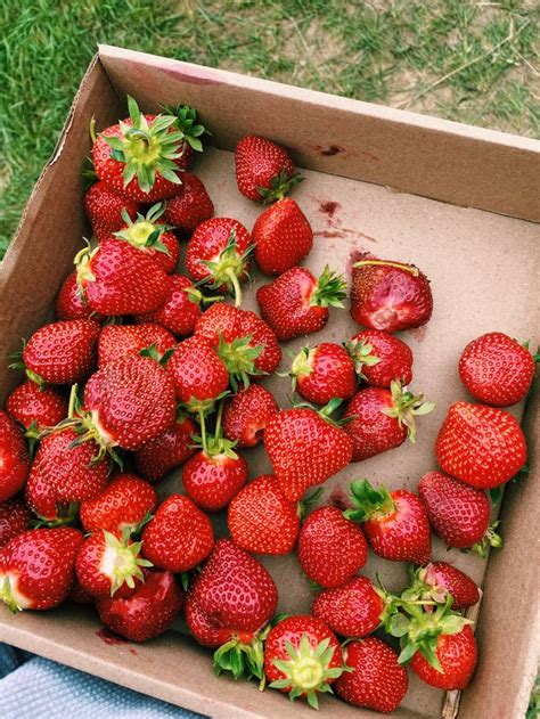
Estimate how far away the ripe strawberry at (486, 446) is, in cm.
33.0
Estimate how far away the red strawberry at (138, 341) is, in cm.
33.8
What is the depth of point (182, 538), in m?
0.319
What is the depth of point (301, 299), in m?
0.359
